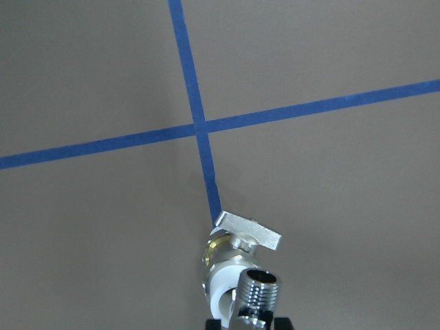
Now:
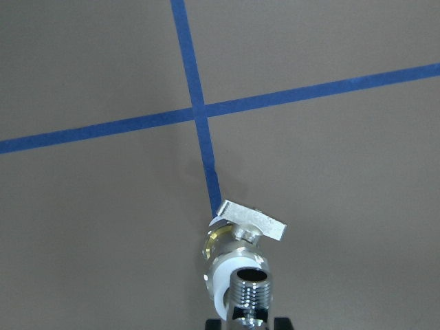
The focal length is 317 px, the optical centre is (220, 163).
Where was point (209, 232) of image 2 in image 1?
[208, 241]
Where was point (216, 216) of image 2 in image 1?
[215, 226]
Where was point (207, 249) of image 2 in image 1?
[207, 258]
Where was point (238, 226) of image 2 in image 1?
[235, 236]
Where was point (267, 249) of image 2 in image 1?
[263, 258]
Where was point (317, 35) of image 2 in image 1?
[312, 55]
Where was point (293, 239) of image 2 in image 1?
[290, 249]
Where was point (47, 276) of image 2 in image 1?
[54, 284]
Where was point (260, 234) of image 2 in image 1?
[256, 243]
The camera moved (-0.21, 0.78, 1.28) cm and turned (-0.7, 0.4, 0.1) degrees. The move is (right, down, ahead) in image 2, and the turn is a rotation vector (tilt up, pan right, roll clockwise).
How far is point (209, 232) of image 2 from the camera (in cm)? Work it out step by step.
In image 1: (208, 241)
Lens distortion: small
With the camera's turn undone = (208, 241) rotated by (0.7, -0.4, -0.1) degrees = (206, 237)
Shift in y = 237 - 232 = 5 px, too small to triangulate
Depth by eye ≈ 24.8 cm
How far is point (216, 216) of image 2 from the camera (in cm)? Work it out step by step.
In image 1: (215, 226)
Lens distortion: small
With the camera's turn undone = (215, 226) rotated by (0.7, -0.4, -0.1) degrees = (213, 222)
Shift in y = 222 - 216 = 6 px, too small to triangulate
Depth by eye ≈ 26.5 cm
